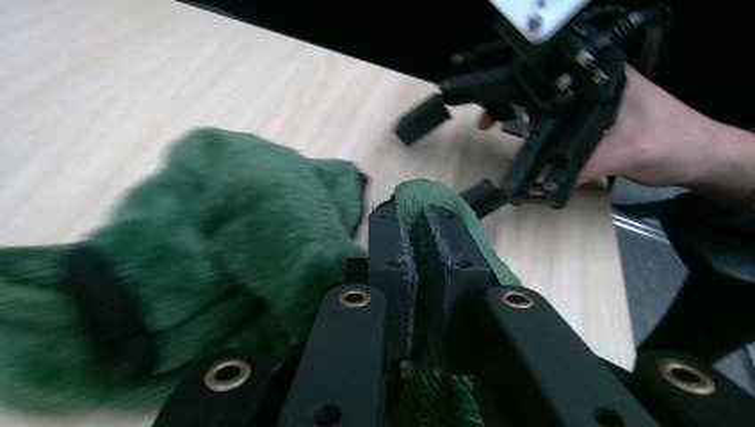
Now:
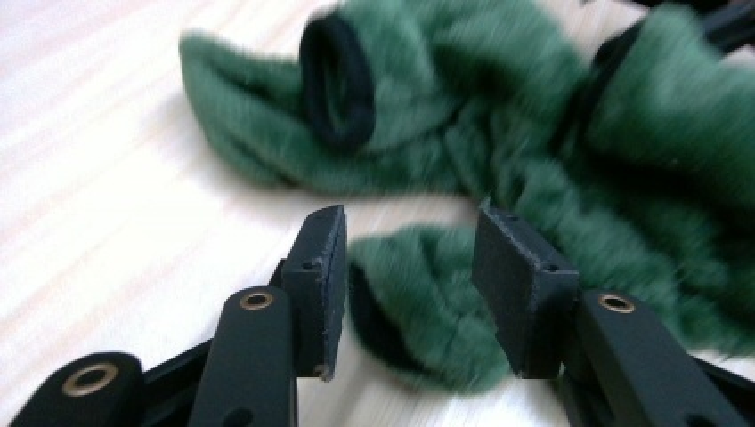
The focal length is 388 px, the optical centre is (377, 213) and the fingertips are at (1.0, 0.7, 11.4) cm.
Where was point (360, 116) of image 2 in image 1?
[137, 347]
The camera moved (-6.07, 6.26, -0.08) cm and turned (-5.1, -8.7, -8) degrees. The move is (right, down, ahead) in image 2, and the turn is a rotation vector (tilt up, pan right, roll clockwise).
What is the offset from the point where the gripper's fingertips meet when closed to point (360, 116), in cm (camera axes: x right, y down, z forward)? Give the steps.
In image 1: (137, 347)
Lens distortion: small
With the camera's turn undone = (137, 347) rotated by (5.1, 8.7, 8) degrees = (204, 274)
Shift in y = 274 - 116 = 158 px
Pixels from centre = 274 - 213 = 61 px
Depth = (focal length · move down - pixels from centre · move ahead) / shift = (388 · 6.26 - 61 · (-0.08)) / 158 = (2428.88 - (-4.88)) / 158 = 2433.76 / 158 = 15.4 cm
Right of the camera = (x - centre x) · depth / focal length = (360 - 377) · 15.4 / 388 = -0.7 cm
Down from the camera = (y - centre y) · depth / focal length = (116 - 213) · 15.4 / 388 = -3.9 cm
Offset = (right, down, depth) - fingertips = (-0.7, -3.9, 15.4) - (1.0, 0.7, 11.4) = (-1.7, -4.6, 4.0) cm
If I closed now, would that point be between the fingertips? no
